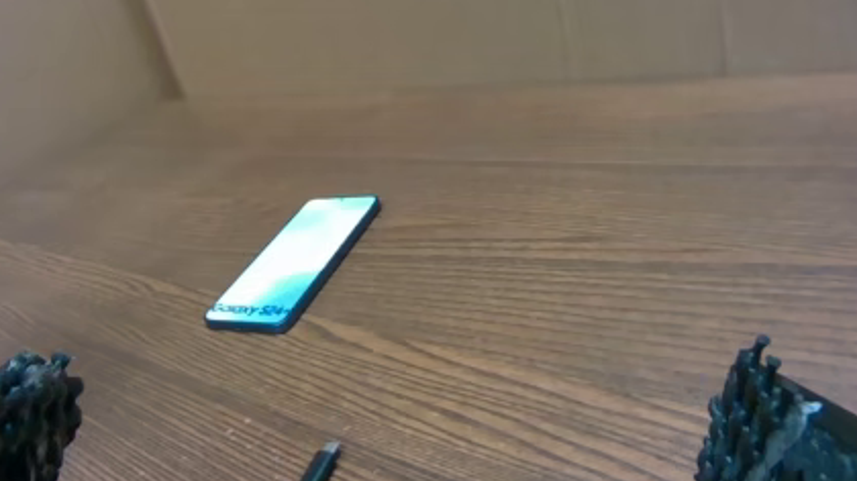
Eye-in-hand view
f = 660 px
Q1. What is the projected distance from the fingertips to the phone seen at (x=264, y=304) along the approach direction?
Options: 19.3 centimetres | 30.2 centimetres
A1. 30.2 centimetres

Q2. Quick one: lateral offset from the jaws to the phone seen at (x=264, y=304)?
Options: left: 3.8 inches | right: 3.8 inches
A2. left: 3.8 inches

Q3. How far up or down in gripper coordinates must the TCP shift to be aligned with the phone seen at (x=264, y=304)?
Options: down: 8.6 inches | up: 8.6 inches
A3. down: 8.6 inches

